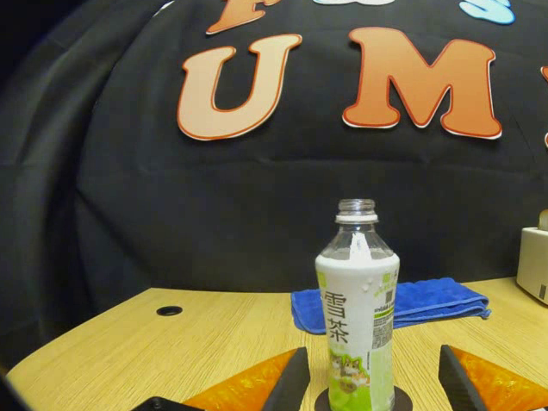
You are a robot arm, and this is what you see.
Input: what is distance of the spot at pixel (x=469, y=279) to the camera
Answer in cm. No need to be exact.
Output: approx. 27 cm
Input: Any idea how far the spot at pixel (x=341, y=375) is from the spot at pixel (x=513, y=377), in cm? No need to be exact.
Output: approx. 7 cm
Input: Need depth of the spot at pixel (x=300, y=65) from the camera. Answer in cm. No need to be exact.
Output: approx. 32 cm
